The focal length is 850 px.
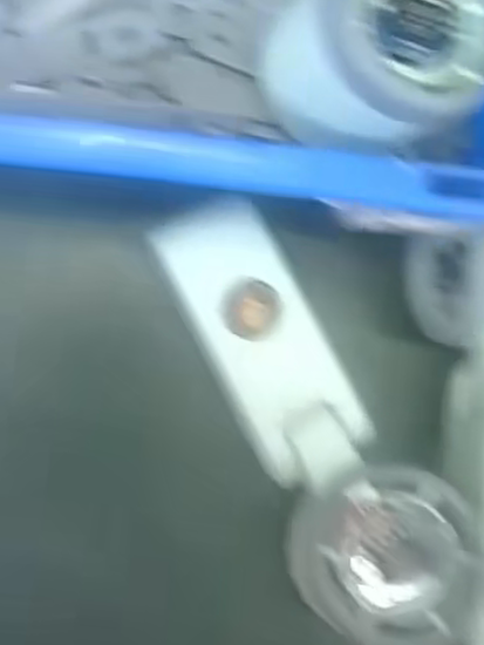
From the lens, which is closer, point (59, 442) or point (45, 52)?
point (45, 52)

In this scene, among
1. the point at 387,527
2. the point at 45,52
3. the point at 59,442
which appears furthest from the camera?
the point at 59,442

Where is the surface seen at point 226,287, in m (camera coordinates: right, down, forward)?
(-0.006, -0.013, 0.303)

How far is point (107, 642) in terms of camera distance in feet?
1.26

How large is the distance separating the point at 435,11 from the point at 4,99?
0.436 feet

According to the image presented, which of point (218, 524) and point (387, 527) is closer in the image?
point (387, 527)

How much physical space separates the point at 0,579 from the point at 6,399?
0.257 feet

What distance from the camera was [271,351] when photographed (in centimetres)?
30.7

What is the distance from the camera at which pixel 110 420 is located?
0.40 meters

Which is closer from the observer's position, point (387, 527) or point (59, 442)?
point (387, 527)

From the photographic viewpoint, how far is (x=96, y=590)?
38.6 cm

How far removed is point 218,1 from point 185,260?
89 mm

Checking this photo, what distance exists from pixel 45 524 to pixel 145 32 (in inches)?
8.92

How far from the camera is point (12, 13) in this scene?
257mm

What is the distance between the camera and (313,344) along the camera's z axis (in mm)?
310

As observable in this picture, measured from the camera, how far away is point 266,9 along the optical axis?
274 mm

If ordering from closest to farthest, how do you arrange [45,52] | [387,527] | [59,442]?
[45,52], [387,527], [59,442]

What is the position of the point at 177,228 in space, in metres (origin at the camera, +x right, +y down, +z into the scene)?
(-0.024, -0.034, 0.303)

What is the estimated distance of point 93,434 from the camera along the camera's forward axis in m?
0.40

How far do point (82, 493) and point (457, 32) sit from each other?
0.26 meters

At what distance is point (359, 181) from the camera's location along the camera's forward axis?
27.3 centimetres

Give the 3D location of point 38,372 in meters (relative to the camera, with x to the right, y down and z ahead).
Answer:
(-0.095, 0.023, 0.387)

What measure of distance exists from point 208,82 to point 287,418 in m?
0.12
